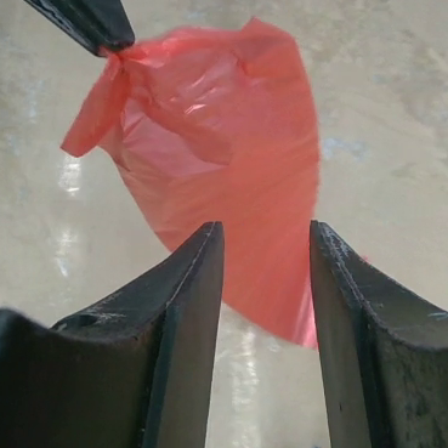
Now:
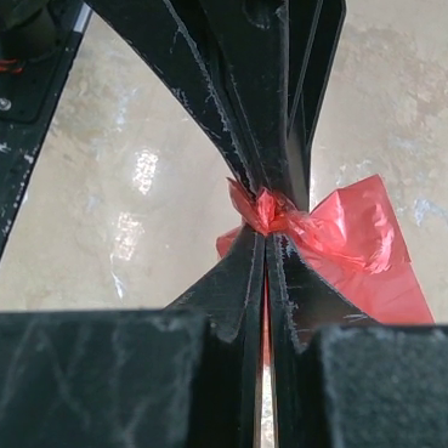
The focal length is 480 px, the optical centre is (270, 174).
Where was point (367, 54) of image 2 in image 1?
[258, 15]
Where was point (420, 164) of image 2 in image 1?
[322, 107]
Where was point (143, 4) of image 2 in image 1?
moved
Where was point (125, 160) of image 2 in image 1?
[45, 150]
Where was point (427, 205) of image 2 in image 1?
[334, 142]
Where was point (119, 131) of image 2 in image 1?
[33, 123]
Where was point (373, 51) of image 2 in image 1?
[263, 12]
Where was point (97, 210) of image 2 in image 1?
[26, 201]
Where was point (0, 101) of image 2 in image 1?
out of view
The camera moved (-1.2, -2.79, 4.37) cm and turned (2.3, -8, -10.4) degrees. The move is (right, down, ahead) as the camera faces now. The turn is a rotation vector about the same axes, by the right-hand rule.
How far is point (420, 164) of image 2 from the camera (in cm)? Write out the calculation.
Match in image 1: (322, 107)
Lens distortion: small
With the camera's turn undone = (322, 107) rotated by (-2.3, 8, 10.4) degrees = (400, 142)
Shift in y = 142 - 164 = -22 px
Pixels from centre = 142 - 174 = -32 px
Depth = (focal length * move down - pixels from centre * move ahead) / shift = (480 * (-2.79) - (-32) * 4.37) / (-22) = (-1339.2 - (-139.84)) / (-22) = -1199.36 / (-22) = 54.5 cm
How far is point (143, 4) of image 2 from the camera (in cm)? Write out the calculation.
Match in image 1: it moved, so can't triangulate
Depth by eye: about 10.2 cm
